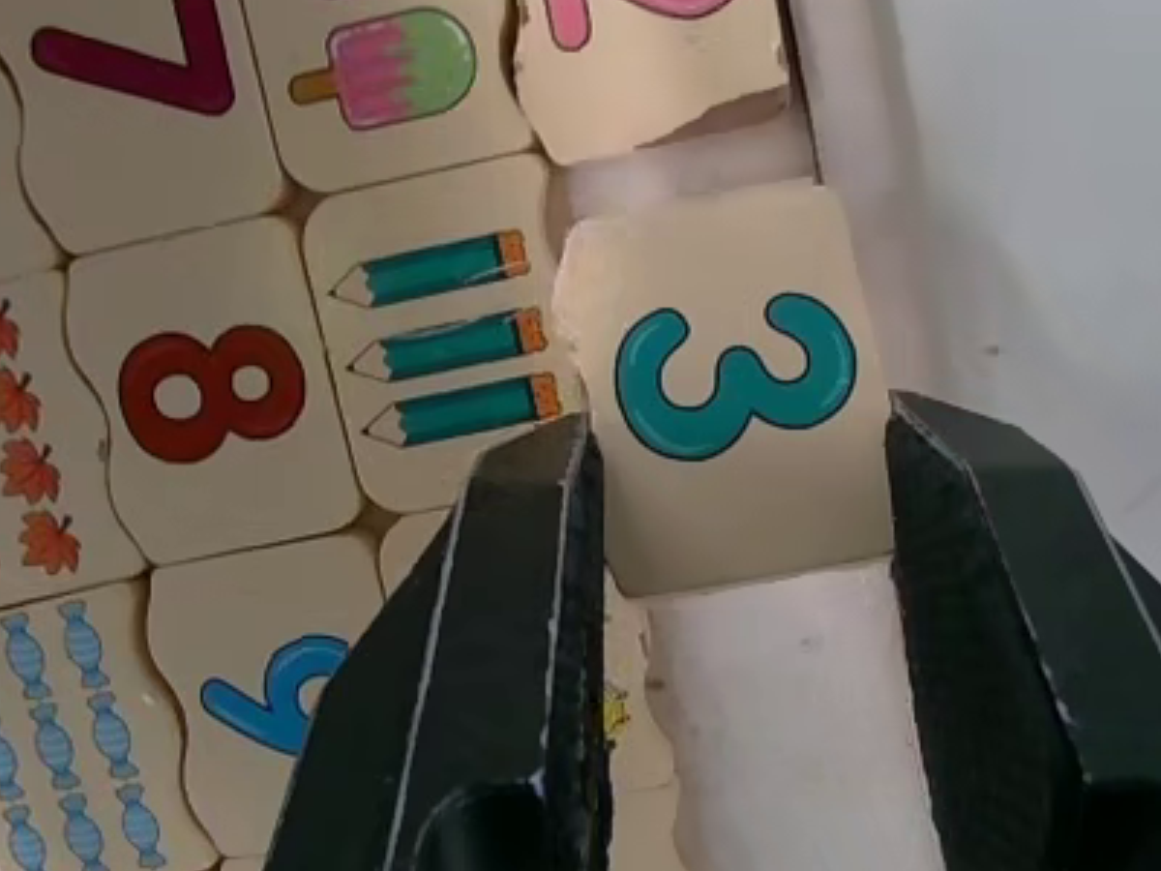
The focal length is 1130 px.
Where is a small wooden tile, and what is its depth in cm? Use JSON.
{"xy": [193, 332], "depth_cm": 12.3}
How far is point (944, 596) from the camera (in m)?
0.084
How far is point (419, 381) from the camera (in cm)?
12.1
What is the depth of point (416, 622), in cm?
7.1
